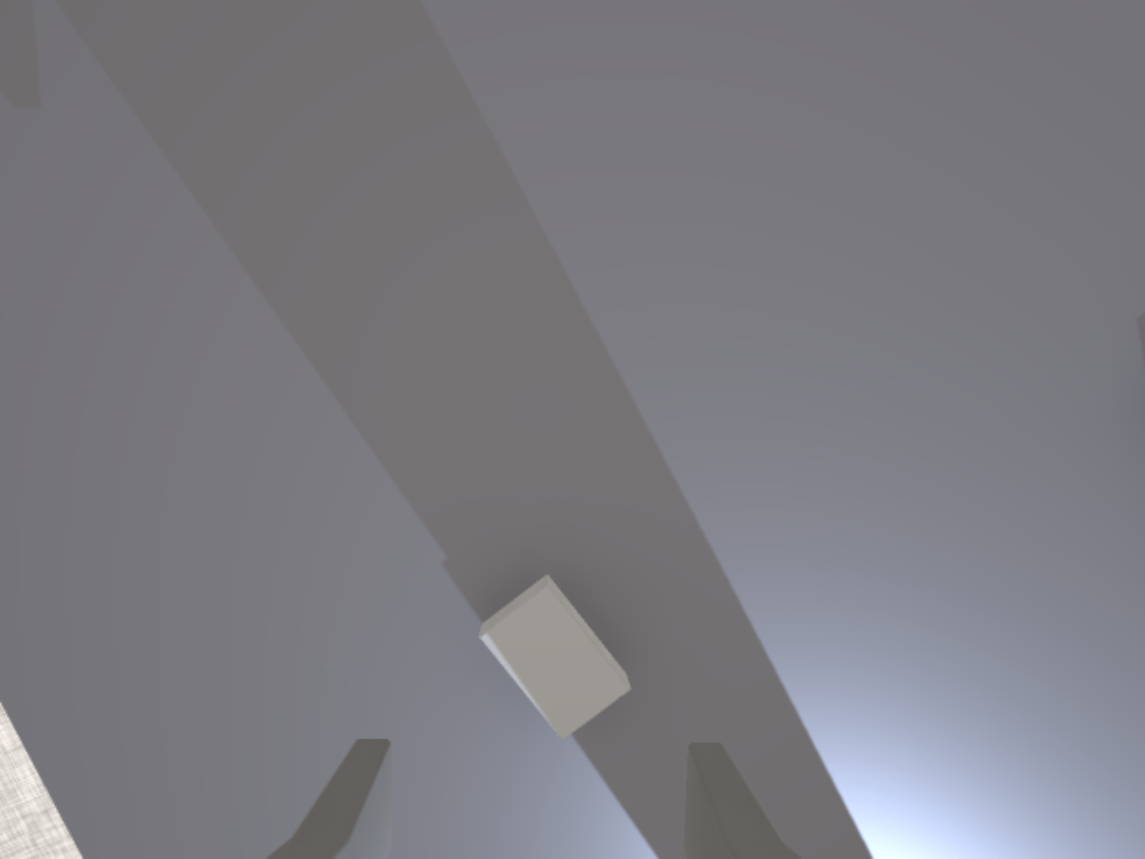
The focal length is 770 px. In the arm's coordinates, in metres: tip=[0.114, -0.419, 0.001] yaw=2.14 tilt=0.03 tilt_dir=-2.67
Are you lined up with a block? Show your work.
Block: pixel (554, 657)
Where the gripper would land: (540, 647)
Error right in the image ≈ 0.004 m
Error up in the image ≈ -0.004 m
Image right, in the arm's axes = (cos(yaw), sin(yaw)) = (cos(2.14), sin(2.14)) = (-0.539, 0.842)
Image up, in the arm's axes = (-sin(yaw), cos(yaw)) = (-0.842, -0.539)
Move = error right × image right + error up × image up = 0.004 × (-0.539, 0.842) + (-0.004) × (-0.842, -0.539) = (0.001, 0.006) m
Target = tip + move = (0.114, -0.419) + (0.001, 0.006) = (0.115, -0.413) m
Length of the move = √(0.001² + 0.006²) = 0.006 m
Lined up (within 0.02 m)? 0.006 < 0.02, so yes
